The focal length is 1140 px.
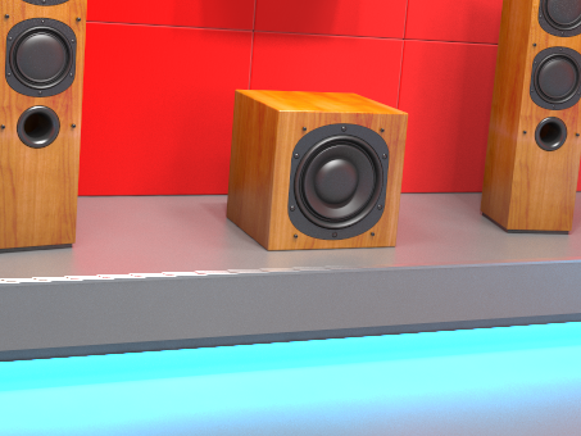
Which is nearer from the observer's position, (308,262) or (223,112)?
(308,262)

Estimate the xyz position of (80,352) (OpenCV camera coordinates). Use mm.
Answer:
(-500, 318, 2801)

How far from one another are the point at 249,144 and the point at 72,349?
2.25 feet

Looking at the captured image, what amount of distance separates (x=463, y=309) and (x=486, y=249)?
219mm

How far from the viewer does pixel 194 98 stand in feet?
11.0

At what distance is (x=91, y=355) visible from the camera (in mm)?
2805

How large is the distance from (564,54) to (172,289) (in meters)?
1.32

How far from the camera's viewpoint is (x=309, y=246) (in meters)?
2.92

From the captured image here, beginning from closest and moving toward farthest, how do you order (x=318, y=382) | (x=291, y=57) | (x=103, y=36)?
(x=318, y=382), (x=103, y=36), (x=291, y=57)

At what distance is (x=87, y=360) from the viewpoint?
277cm

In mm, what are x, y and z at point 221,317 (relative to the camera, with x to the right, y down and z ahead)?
(-159, 229, 2689)

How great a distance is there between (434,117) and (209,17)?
82cm

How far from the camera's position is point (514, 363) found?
2939 mm

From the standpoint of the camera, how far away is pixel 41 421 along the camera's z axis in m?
2.43

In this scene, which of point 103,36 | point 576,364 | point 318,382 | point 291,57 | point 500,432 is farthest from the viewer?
point 291,57

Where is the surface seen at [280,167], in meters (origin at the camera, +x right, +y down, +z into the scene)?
(-0.02, -0.13, 2.84)

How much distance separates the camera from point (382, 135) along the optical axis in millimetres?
2919

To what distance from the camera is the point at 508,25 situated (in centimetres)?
327

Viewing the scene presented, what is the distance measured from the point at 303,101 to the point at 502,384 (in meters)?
0.88

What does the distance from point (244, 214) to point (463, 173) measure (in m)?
0.99

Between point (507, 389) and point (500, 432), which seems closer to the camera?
point (500, 432)

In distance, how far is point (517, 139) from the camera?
3188mm

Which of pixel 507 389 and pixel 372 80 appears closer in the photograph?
pixel 507 389
